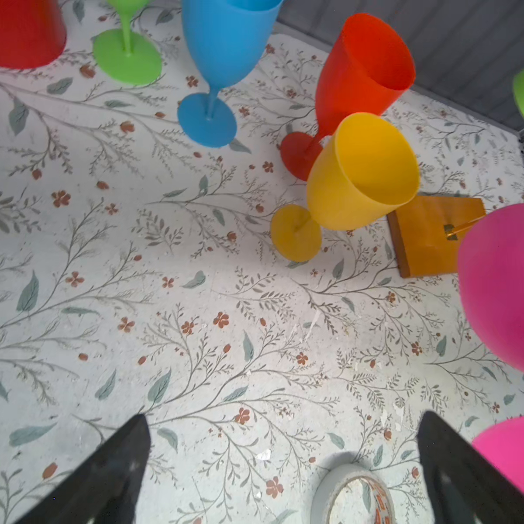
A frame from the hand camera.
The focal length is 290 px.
**Once the picture is given a quarter turn to the left, is the yellow goblet at x=366, y=171 positioned lower or higher than the red pencil cup at x=10, y=33?
[A] lower
[B] higher**
[B]

**From the camera's viewpoint, on which side of the red pencil cup at x=10, y=33 is the yellow goblet at x=366, y=171 not located: left or right?
[A] left
[B] right**
[A]

